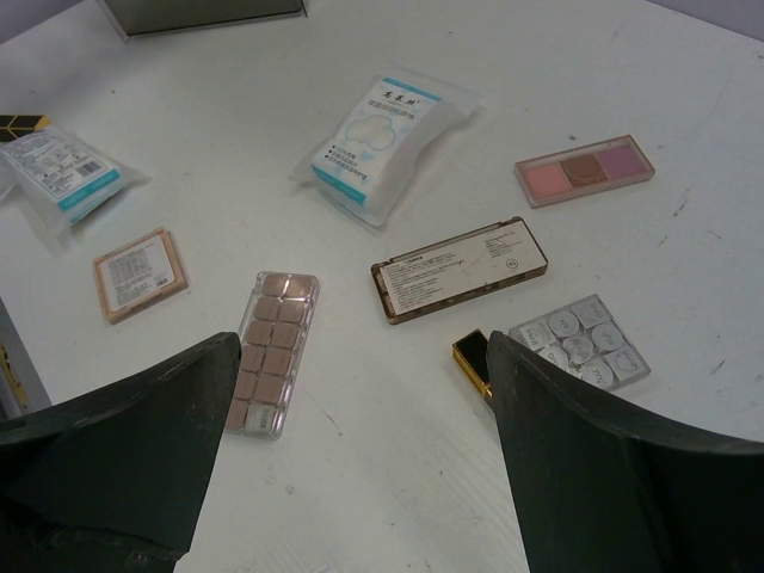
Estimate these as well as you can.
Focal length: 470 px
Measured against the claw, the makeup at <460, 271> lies right.
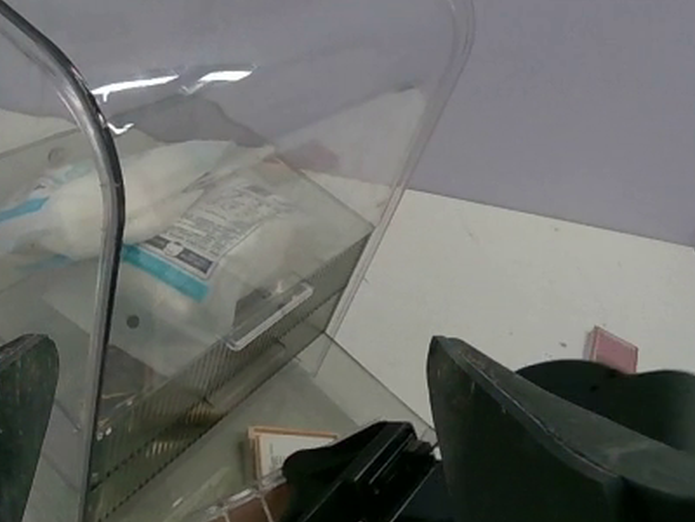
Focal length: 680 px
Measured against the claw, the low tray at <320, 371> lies right.
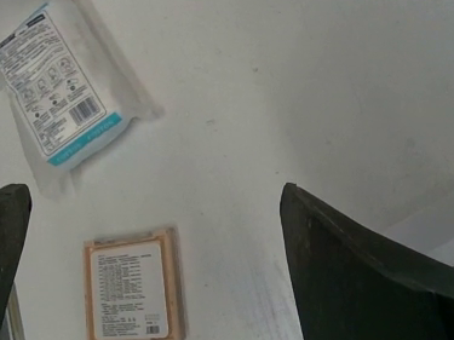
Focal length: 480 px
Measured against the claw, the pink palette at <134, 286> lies left.
